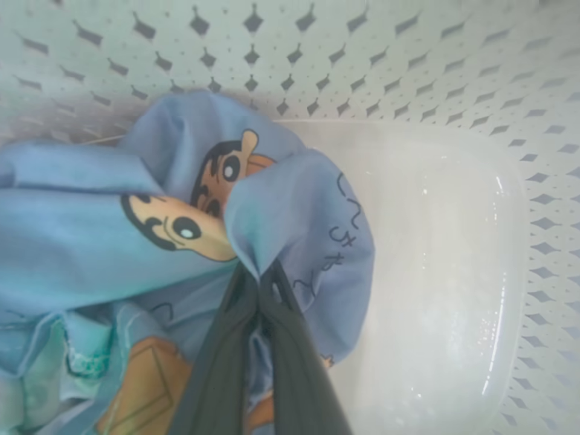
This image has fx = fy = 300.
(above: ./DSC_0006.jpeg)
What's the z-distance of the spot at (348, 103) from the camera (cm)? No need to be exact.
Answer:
The spot at (348, 103) has a depth from the camera of 13 cm.
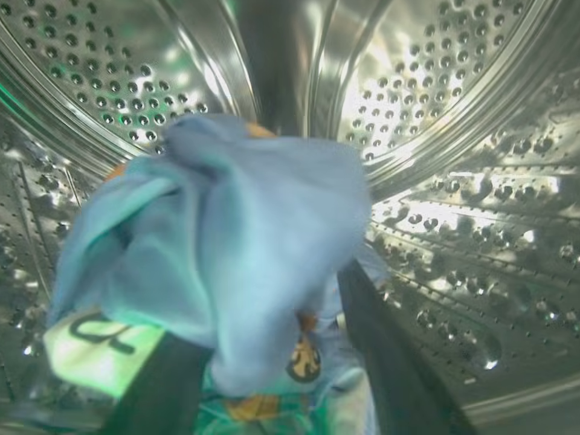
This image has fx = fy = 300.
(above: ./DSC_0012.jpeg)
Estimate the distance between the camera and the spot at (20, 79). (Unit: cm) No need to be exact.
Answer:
The spot at (20, 79) has a depth from the camera of 26 cm.
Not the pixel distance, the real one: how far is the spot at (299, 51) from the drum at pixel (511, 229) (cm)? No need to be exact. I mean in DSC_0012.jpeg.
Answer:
The actual distance between the spot at (299, 51) and the drum at pixel (511, 229) is close to 23 cm.
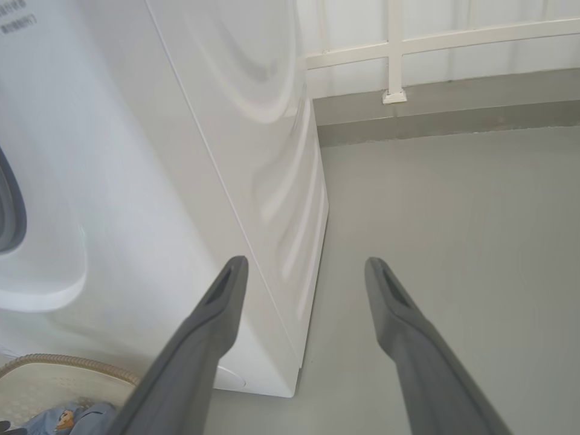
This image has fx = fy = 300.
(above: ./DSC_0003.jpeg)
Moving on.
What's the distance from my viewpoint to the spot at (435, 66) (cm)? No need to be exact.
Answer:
From the look of it, the spot at (435, 66) is 99 cm from the camera.
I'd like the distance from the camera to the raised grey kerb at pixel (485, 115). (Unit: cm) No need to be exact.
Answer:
From the lens, the raised grey kerb at pixel (485, 115) is about 84 cm away.
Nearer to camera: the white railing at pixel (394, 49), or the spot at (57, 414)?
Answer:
Of the white railing at pixel (394, 49) and the spot at (57, 414), the lower depth value goes to the spot at (57, 414).
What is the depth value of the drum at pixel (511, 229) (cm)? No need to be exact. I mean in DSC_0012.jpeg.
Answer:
The photo places the drum at pixel (511, 229) at a depth of 24 cm.
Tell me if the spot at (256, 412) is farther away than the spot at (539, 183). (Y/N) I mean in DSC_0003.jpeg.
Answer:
N
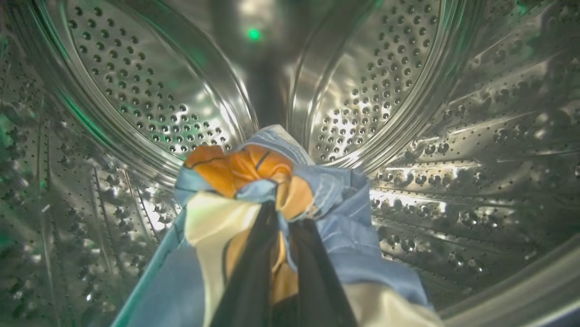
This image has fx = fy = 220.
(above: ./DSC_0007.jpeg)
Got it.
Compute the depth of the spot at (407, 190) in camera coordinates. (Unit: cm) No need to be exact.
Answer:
From the viewpoint of this photo, the spot at (407, 190) is 29 cm away.
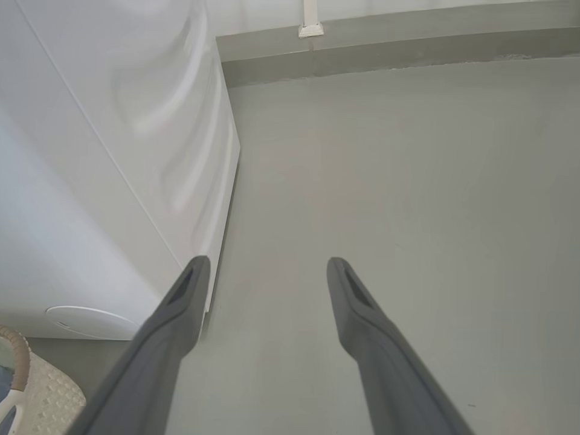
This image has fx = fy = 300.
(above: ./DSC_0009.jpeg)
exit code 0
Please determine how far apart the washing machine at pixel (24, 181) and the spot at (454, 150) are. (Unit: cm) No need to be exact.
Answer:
Taking depth into account, the washing machine at pixel (24, 181) and the spot at (454, 150) are 68 cm apart.
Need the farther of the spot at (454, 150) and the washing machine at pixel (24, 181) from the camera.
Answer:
In terms of distance to the camera, between the spot at (454, 150) and the washing machine at pixel (24, 181) the larger belongs to the spot at (454, 150).
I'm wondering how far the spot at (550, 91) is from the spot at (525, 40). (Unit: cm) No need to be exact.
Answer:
The spot at (550, 91) lies at a distance from the spot at (525, 40) of about 18 cm.
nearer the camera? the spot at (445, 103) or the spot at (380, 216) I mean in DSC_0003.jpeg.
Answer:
Between the spot at (445, 103) and the spot at (380, 216), the lens is nearest to the spot at (380, 216).
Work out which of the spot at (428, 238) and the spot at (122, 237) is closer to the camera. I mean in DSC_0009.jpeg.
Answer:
Checking the spot at (428, 238) against the spot at (122, 237), the one with less depth is the spot at (122, 237).
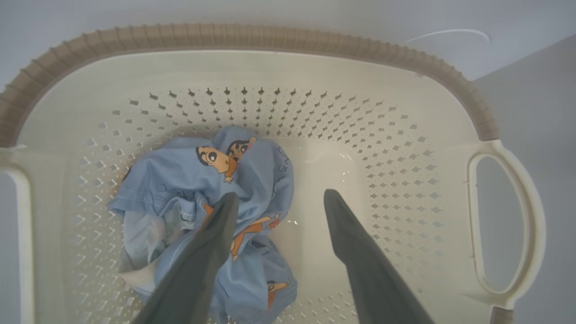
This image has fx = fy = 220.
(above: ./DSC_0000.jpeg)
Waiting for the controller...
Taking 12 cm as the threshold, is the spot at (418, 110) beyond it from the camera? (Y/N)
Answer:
Y
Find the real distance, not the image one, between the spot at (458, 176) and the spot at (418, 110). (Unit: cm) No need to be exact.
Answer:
The real-world distance between the spot at (458, 176) and the spot at (418, 110) is approximately 5 cm.
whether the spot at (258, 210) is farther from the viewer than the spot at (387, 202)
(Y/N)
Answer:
N
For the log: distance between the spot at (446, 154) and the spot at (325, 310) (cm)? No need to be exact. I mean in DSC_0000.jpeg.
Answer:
The direct distance between the spot at (446, 154) and the spot at (325, 310) works out to 19 cm.
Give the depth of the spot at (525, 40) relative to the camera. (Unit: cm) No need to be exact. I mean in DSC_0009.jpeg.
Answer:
The distance from the camera to the spot at (525, 40) is 82 cm.
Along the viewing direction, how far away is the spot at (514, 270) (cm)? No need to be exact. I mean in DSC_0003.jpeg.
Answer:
Looking through the camera, the spot at (514, 270) is about 48 cm away.
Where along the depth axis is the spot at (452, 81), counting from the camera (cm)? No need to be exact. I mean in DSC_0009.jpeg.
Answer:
In camera coordinates, the spot at (452, 81) has a depth of 83 cm.
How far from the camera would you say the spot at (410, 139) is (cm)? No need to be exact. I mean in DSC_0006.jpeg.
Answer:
The z-distance from the camera to the spot at (410, 139) is 14 cm.
